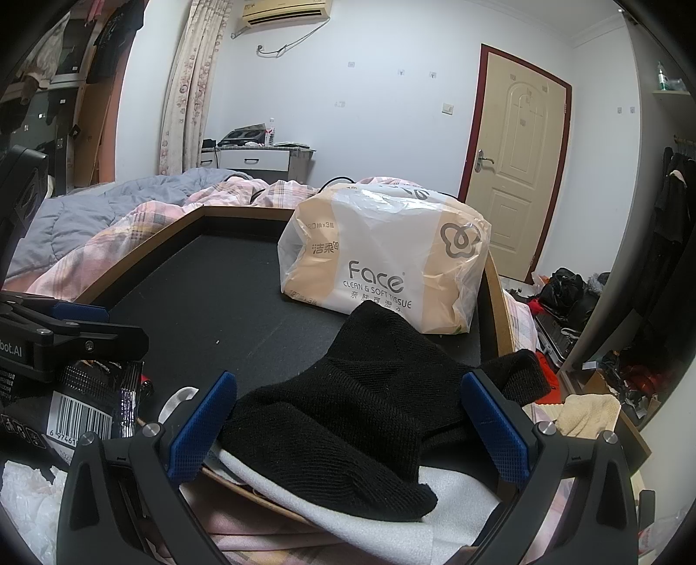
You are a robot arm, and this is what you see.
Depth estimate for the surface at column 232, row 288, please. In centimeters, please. 19.9 centimeters
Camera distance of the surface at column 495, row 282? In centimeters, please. 16.6 centimeters
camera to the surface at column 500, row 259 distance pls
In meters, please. 2.016 meters
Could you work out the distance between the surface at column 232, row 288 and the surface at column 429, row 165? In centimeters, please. 197.9 centimeters
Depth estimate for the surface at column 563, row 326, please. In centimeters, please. 84.3 centimeters
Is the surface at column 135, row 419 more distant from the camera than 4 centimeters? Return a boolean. true
